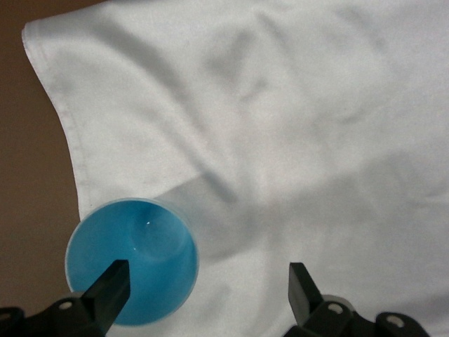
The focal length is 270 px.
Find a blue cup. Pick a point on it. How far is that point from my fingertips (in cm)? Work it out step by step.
Where the fingertips would meet: at (209, 274), depth ≈ 16.4 cm
Blue cup: at (136, 231), depth ≈ 23.7 cm
Ahead = object depth - fingertip depth = 23.7 - 16.4 = 7.3 cm
Right of the fingertips ≈ -6.9 cm
Down from the fingertips ≈ -1.0 cm
Distance = sqrt(ahead^2 + right^2 + down^2) = sqrt(7.3^2 + (-6.9)^2 + (-1.0)^2) = 10.1 cm
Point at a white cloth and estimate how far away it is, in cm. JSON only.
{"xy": [285, 121], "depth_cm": 23.7}
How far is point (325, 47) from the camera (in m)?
0.23
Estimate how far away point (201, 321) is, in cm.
23.4
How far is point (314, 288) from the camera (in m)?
0.12
